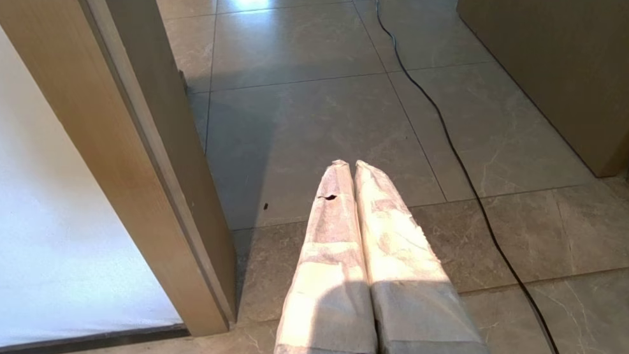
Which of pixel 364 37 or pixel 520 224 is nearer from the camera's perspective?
pixel 520 224

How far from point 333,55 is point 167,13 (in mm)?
827

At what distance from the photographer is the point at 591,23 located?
1026 mm

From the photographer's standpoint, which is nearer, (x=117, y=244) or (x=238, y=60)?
(x=117, y=244)

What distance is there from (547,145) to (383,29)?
0.819 meters

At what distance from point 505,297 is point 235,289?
0.550 m

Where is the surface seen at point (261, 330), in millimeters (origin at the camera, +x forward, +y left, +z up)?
(798, 103, -299)

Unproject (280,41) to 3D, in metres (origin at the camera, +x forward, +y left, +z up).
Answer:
(1.650, 0.133, 0.525)

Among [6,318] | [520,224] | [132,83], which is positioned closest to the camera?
[132,83]

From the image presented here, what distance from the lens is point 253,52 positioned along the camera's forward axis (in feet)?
5.239

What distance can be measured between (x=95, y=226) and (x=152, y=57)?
238 mm

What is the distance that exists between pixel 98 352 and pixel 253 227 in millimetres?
401

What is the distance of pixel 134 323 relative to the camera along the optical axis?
2.429 feet

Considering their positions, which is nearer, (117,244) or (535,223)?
(117,244)

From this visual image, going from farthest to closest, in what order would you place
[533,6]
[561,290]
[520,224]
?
1. [533,6]
2. [520,224]
3. [561,290]

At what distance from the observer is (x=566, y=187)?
104.7cm

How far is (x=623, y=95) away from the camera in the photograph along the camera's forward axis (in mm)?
952

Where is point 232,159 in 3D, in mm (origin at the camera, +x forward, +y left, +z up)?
(1160, 227, 45)

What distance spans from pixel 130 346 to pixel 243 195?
427 mm

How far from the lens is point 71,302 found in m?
0.679

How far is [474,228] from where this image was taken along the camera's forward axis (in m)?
0.962

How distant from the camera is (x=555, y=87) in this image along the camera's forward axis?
1181mm

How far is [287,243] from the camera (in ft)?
3.101
